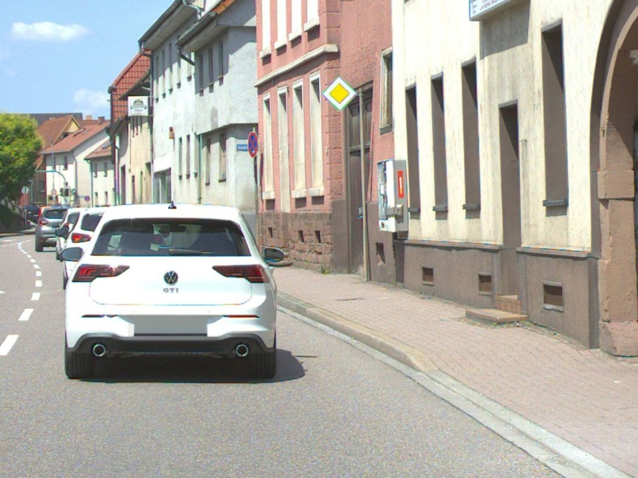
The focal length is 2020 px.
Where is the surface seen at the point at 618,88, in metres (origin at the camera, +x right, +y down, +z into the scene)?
(2.64, -1.32, 17.68)

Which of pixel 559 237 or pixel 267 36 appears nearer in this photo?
pixel 559 237

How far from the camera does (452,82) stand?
26124 millimetres

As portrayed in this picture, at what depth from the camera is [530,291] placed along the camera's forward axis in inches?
863

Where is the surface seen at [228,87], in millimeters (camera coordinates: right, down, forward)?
(-2430, -4056, 54458)

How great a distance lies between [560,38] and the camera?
19.9 m

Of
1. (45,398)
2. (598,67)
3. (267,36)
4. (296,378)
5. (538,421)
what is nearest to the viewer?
(538,421)

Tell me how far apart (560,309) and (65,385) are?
19.1 ft

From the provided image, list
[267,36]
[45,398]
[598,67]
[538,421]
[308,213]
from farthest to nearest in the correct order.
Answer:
1. [267,36]
2. [308,213]
3. [598,67]
4. [45,398]
5. [538,421]

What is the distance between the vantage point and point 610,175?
58.9 feet

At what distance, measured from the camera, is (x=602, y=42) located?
1810 centimetres

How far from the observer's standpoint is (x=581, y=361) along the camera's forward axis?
17479mm

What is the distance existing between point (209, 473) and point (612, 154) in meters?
7.92

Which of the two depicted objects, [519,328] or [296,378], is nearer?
[296,378]

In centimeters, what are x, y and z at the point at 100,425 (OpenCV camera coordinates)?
(-142, 121, 1323)

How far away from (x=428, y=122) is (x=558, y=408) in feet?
46.9

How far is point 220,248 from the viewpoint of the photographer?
1585 centimetres

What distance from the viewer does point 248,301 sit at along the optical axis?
52.1 feet

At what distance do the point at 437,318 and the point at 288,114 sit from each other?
2269cm

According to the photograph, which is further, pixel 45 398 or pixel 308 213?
pixel 308 213

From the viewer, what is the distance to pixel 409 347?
1899 centimetres

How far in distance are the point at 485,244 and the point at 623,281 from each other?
6.12m

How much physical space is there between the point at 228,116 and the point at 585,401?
133 ft
